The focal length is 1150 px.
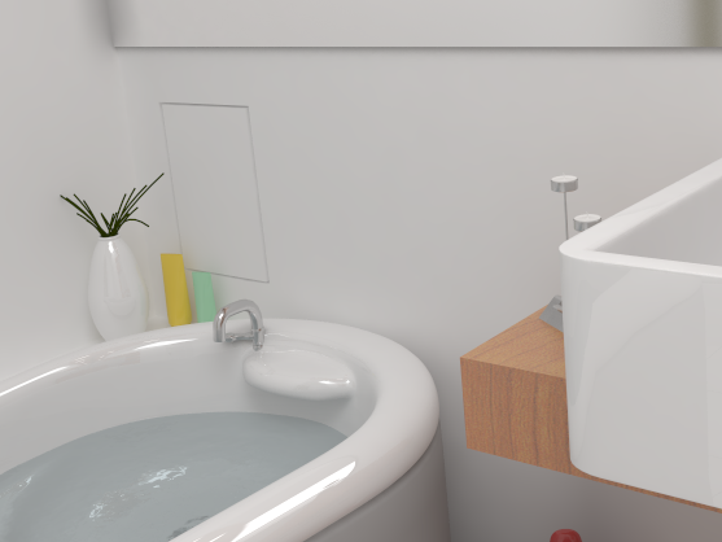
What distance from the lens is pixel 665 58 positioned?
151cm

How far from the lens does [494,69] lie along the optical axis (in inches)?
66.6

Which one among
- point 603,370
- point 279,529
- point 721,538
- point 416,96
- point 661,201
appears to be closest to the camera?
point 603,370

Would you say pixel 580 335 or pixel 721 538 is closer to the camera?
pixel 580 335

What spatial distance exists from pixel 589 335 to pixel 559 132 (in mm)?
650

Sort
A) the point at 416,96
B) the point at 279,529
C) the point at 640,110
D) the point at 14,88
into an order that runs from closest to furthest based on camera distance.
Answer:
the point at 279,529, the point at 640,110, the point at 416,96, the point at 14,88

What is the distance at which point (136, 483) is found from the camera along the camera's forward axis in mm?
1800

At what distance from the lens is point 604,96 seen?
159 centimetres

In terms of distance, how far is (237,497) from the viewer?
1.73 meters

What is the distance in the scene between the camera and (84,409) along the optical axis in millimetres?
1976

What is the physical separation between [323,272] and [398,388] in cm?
40

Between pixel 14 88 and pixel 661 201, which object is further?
pixel 14 88

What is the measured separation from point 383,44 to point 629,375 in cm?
91

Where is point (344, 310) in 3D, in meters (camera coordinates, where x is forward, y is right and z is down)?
(2.04, -0.03, 0.07)

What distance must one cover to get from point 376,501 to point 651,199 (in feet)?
1.87

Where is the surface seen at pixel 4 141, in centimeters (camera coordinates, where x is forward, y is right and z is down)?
(207, -64, -23)

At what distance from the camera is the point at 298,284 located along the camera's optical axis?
2.10 metres

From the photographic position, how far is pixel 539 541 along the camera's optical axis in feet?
6.24

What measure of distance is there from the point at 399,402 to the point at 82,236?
2.82 ft

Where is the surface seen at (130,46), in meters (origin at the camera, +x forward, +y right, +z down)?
(2.19, -0.44, -0.43)

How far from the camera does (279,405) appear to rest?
2007 mm

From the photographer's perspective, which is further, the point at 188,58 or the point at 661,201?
the point at 188,58

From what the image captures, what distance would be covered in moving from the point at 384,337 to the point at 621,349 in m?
0.91
